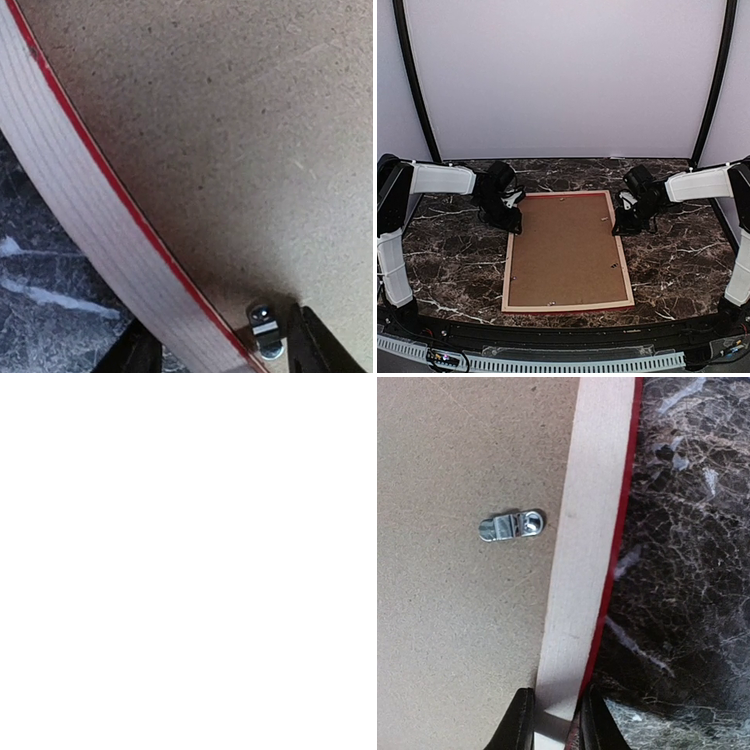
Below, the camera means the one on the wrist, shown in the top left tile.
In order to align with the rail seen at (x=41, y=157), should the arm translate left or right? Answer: left
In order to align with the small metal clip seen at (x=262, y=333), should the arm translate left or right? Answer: right
